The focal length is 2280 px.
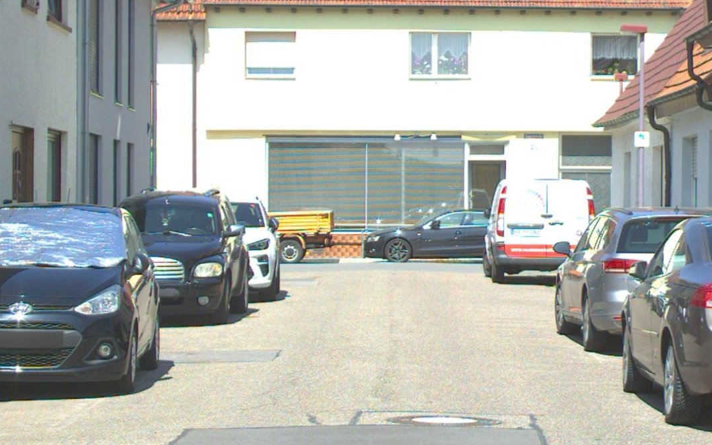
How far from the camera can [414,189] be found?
195ft

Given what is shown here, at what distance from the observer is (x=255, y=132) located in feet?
195

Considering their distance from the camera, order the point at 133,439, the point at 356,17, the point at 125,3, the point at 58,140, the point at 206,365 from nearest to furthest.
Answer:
the point at 133,439, the point at 206,365, the point at 58,140, the point at 125,3, the point at 356,17

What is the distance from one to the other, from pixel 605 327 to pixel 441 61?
40.5 meters

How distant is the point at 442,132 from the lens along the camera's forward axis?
59438mm

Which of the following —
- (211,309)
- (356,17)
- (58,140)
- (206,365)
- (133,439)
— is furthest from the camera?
(356,17)

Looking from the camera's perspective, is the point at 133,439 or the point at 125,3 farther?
the point at 125,3

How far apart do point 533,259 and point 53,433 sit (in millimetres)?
26026

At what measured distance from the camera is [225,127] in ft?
195

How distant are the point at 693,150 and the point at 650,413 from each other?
23468 mm

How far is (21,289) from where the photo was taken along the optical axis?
58.1ft

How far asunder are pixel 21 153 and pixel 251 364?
30.1ft

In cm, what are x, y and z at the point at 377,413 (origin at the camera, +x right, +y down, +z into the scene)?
(15, 132, 1584)

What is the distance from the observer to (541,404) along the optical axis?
16860mm

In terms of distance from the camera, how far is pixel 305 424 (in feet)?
50.1

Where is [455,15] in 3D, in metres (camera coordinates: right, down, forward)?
(2.59, -5.34, 59.23)

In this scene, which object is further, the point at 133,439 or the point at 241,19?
the point at 241,19

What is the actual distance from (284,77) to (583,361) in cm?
3843

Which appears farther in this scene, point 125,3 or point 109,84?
point 125,3

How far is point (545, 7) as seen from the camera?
194ft

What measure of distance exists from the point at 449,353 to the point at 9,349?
5.75m

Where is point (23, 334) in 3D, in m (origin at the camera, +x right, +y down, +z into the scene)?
(-2.55, 0.85, 17.60)

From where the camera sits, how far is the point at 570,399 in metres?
17.3
